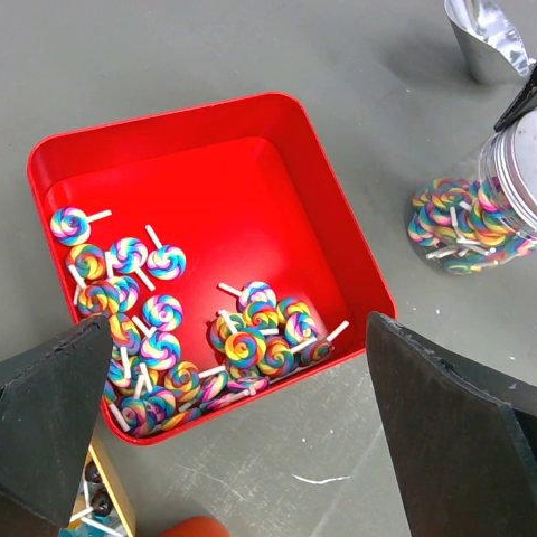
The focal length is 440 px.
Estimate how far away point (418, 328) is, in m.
0.338
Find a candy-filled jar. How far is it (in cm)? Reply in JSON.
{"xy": [510, 201], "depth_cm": 26.2}
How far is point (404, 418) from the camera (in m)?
0.114
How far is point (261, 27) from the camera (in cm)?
38.6
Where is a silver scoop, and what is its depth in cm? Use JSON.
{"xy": [490, 41], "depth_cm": 38.7}
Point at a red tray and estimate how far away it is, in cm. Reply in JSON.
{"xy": [232, 179], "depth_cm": 33.4}
